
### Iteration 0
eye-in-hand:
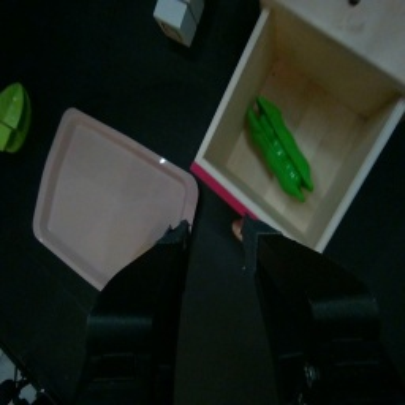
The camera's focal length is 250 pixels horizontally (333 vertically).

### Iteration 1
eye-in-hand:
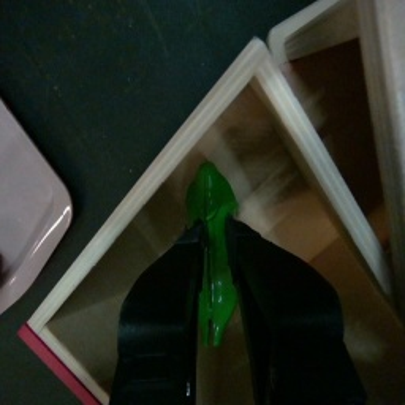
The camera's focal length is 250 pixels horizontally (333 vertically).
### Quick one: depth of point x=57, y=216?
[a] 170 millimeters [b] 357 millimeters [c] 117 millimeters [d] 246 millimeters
a

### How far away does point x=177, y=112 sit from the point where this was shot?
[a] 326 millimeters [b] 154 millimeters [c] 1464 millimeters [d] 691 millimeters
b

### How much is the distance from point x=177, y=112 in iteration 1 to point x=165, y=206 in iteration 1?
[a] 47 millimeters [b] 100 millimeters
a

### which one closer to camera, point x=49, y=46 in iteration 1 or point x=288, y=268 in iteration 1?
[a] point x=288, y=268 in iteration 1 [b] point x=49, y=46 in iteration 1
a

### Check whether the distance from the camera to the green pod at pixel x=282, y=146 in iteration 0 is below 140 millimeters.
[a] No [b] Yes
a

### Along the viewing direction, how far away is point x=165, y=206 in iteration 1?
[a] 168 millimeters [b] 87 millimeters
a

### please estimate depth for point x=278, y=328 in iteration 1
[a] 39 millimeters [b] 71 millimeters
b

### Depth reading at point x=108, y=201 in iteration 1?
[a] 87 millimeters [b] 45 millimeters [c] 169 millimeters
c

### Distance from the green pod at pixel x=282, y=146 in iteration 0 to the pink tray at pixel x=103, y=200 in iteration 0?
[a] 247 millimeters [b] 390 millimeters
a

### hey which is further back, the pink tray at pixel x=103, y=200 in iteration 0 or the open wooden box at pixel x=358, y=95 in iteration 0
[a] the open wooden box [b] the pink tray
b

